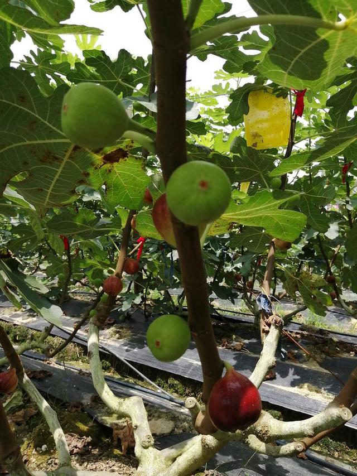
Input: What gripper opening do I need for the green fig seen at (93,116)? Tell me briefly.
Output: Something like 4.3 cm.
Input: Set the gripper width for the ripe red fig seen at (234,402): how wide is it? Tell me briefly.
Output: roughly 4.4 cm
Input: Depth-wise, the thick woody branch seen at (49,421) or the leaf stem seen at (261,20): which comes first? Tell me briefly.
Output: It looks like the leaf stem is nearer.
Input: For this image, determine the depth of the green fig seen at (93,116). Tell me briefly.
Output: 36.1 cm or so.
